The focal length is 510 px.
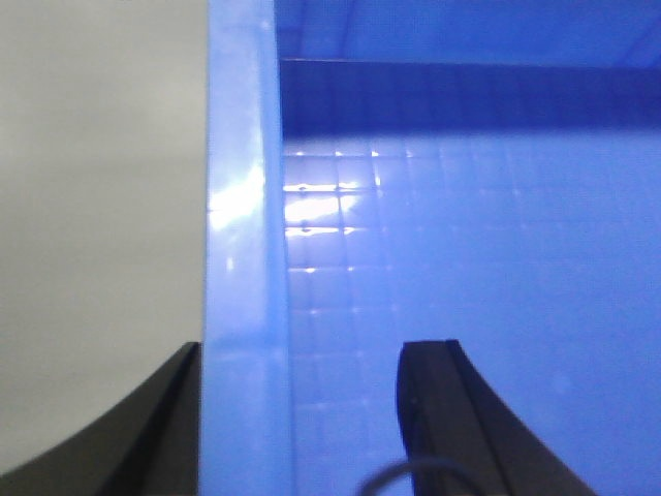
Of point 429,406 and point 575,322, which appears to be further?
point 575,322

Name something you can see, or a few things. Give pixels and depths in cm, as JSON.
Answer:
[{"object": "blue bin", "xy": [243, 207], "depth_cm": 14.7}]

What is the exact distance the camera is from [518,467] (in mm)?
75

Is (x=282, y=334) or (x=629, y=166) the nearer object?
(x=282, y=334)

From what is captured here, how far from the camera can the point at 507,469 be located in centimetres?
7.4

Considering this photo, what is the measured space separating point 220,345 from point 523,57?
0.914 ft

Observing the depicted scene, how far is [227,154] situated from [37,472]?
102mm

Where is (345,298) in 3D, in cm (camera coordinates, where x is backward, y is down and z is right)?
(-26.3, 3.8, 1.4)

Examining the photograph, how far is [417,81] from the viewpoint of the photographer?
0.311 m

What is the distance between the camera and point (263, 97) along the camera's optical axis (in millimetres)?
164

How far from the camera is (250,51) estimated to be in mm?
171

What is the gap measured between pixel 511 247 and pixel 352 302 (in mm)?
96

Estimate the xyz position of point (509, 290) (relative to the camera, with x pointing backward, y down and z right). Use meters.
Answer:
(-0.275, 0.035, 0.103)

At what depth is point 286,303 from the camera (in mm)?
135

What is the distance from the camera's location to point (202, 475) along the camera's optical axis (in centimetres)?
11.3

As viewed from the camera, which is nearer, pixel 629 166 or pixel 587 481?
pixel 587 481

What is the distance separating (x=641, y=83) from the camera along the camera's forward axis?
1.086 feet

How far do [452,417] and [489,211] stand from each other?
21.9 centimetres
